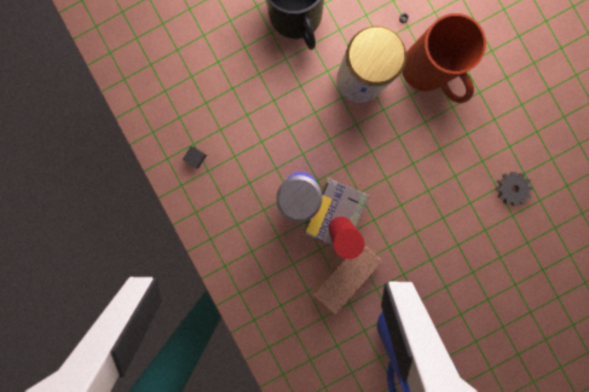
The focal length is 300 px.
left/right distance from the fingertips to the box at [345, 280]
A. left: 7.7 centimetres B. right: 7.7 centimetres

B

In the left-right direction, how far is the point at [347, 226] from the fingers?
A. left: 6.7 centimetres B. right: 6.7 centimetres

B

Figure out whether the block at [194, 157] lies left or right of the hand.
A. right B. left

B

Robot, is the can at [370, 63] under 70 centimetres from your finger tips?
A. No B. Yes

B

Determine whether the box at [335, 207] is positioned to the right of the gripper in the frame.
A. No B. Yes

B

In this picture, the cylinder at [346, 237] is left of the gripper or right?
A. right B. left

A

